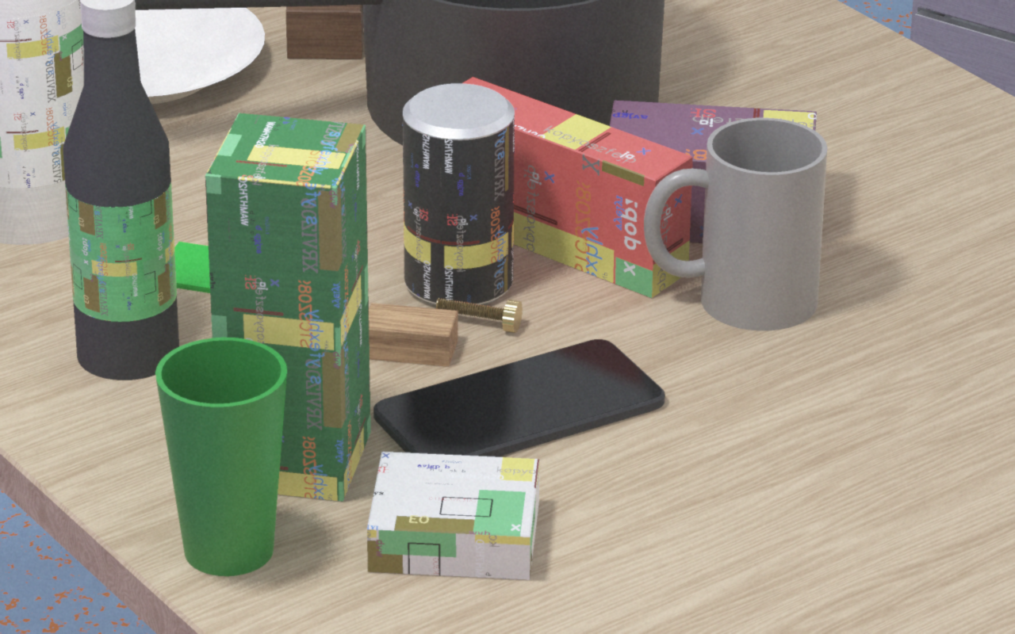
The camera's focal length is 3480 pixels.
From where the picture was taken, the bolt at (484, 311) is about 2.06 m away.
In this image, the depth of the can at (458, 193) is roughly 2.04 m.
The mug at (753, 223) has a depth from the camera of 2.03 m.
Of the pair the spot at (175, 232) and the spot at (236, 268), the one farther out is the spot at (175, 232).
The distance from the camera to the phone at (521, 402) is 1.98 m.
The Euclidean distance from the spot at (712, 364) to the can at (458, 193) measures 0.18 m.
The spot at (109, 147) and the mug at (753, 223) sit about 0.38 m from each other.
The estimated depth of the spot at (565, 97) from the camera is 2.21 m.
